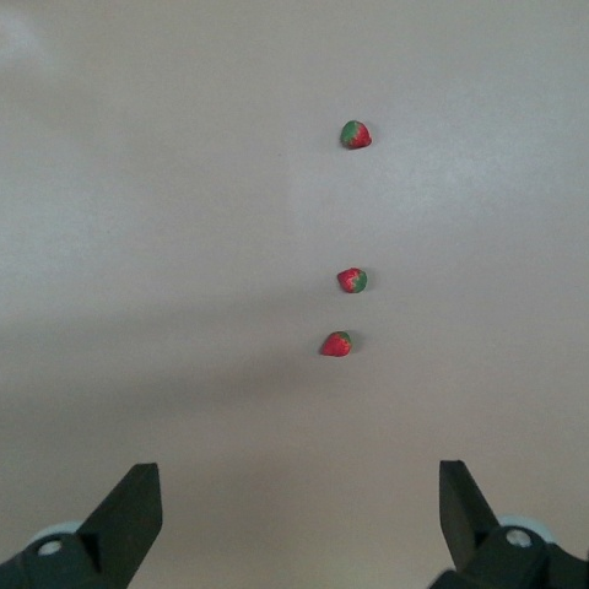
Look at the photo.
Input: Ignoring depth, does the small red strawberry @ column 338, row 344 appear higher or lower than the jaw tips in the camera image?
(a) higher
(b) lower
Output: a
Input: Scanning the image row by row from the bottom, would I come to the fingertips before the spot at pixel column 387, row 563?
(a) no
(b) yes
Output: a
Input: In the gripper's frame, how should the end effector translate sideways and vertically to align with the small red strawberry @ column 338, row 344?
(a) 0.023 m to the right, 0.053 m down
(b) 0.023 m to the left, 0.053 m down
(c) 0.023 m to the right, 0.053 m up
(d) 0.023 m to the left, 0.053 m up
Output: a
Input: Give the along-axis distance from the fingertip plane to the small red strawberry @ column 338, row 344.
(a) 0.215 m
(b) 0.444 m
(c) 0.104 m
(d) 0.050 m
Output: b
